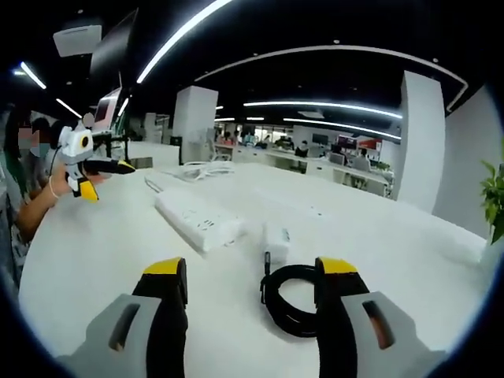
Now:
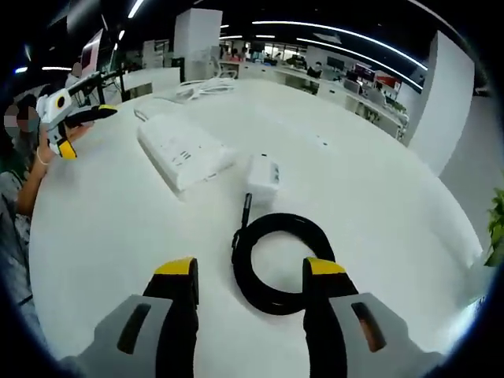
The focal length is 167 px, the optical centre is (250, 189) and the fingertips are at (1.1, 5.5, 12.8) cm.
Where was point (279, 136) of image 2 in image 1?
[280, 211]
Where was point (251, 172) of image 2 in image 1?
[267, 234]
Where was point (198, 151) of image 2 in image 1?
[218, 220]
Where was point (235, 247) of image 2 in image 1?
[263, 291]
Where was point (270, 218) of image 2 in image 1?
[288, 268]
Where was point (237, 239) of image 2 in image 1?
[263, 285]
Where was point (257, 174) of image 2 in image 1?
[272, 235]
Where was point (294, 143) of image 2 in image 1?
[293, 216]
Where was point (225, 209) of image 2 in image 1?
[246, 267]
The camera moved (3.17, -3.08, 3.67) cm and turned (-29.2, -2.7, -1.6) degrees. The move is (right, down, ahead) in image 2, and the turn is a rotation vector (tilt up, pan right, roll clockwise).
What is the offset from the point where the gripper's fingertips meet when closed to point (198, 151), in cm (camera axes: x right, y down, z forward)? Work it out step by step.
In image 1: (218, 220)
Lens distortion: too large to triangulate
Depth by eye ≈ 19.4 cm
Right of the camera ≈ -6.4 cm
Down from the camera ≈ -4.6 cm
From the fingertips = (right, down, depth) - fingertips = (-6.4, -4.6, 19.4) - (1.1, 5.5, 12.8) = (-7.5, -10.1, 6.6) cm
Would closing now pinch that exact spot? no
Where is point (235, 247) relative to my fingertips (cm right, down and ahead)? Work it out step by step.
In image 1: (263, 291)
Lens distortion: too large to triangulate
Depth by eye ≈ 13.5 cm
Right of the camera ≈ -1.3 cm
Down from the camera ≈ 5.0 cm
From the fingertips = (right, down, depth) - fingertips = (-1.3, 5.0, 13.5) - (1.1, 5.5, 12.8) = (-2.4, -0.5, 0.7) cm
Would closing now pinch that exact spot? maybe
